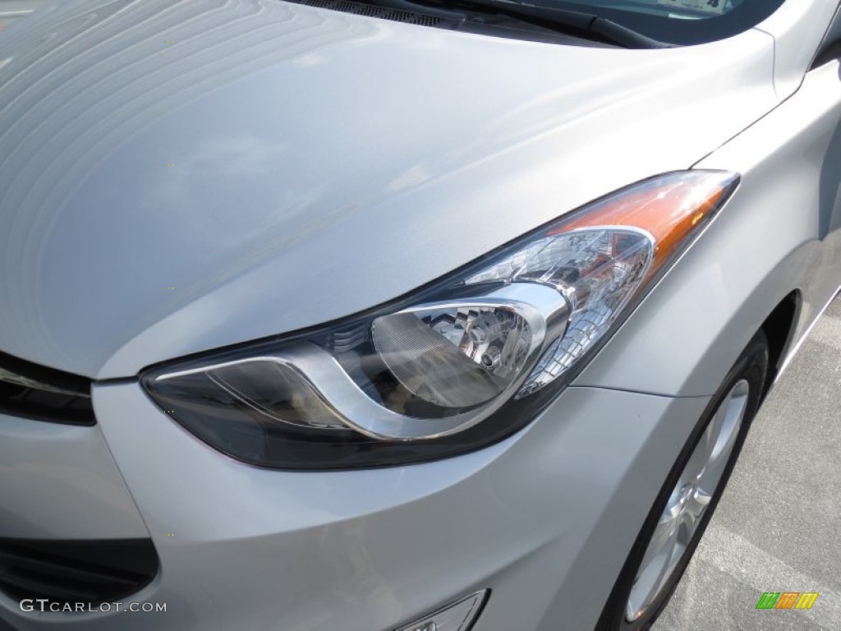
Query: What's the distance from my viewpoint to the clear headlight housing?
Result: 4.1 ft from the camera.
